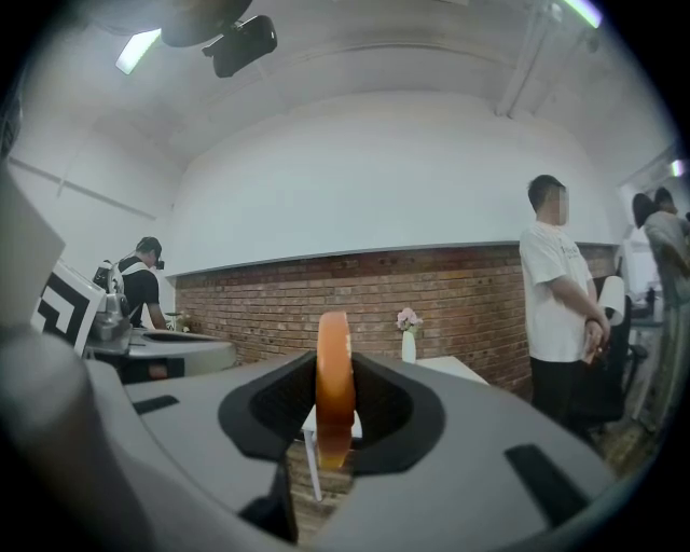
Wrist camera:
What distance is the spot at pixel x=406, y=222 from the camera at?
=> 34.1 inches
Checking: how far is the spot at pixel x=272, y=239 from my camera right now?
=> 39.5 inches
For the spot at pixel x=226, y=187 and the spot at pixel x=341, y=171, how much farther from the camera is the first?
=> 6.1 inches
